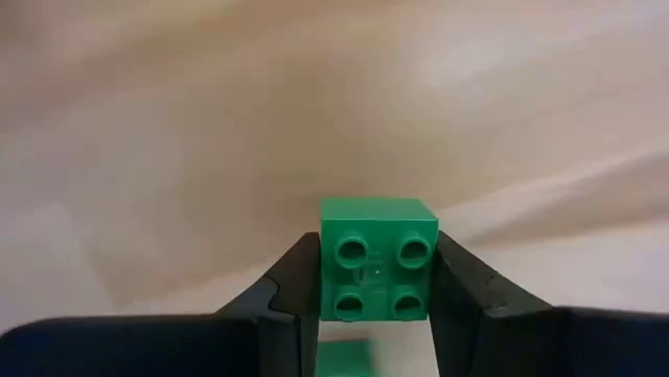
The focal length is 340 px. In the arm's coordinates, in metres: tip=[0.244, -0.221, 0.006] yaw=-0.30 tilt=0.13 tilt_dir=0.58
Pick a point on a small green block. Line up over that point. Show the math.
Small green block: pixel (379, 230)
Spot straight below the gripper: (367, 250)
Offset right in the image ≈ 0.000 m
Offset up in the image ≈ 0.014 m
Image right, in the arm's axes = (cos(yaw), sin(yaw)) = (cos(-0.30), sin(-0.30)) = (0.955, -0.296)
Image up, in the arm's axes = (-sin(yaw), cos(yaw)) = (0.296, 0.955)
Move = offset right × image right + offset up × image up = 0.000 × (0.955, -0.296) + 0.014 × (0.296, 0.955) = (0.004, 0.013) m
New position = tip + move = (0.244, -0.221) + (0.004, 0.013) = (0.248, -0.208) m
Distance to move = √(0.004² + 0.013²) = 0.014 m
Lined up already (within 0.02 m)? 0.014 < 0.02, so yes
